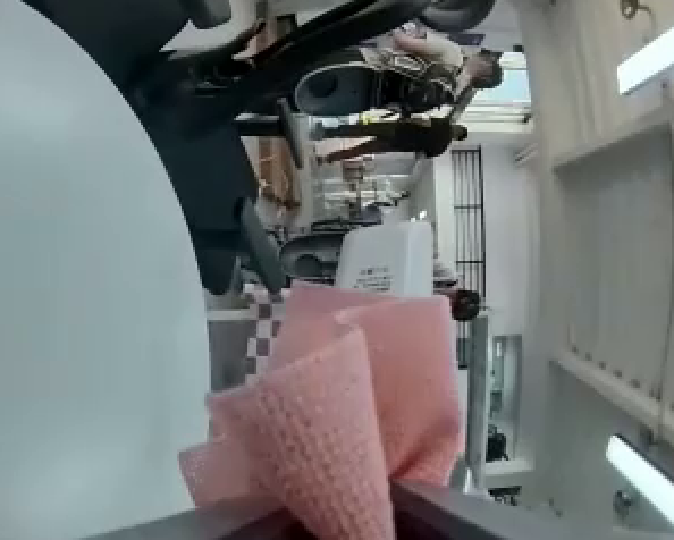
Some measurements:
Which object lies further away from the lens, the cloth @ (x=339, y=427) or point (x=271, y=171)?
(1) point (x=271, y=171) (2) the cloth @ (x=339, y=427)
1
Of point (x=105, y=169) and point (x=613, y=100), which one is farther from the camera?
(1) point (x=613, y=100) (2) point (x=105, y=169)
1
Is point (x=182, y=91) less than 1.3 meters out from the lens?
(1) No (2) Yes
2
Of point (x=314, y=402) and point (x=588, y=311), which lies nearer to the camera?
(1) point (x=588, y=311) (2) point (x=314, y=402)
2
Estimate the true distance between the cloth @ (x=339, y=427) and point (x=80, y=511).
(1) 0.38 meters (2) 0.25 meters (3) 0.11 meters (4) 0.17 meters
2
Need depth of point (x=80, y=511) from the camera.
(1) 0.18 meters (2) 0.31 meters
1
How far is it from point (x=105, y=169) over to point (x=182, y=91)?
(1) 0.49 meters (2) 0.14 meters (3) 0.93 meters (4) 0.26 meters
1
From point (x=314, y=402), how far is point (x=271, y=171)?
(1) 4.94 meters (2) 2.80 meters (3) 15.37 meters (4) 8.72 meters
2
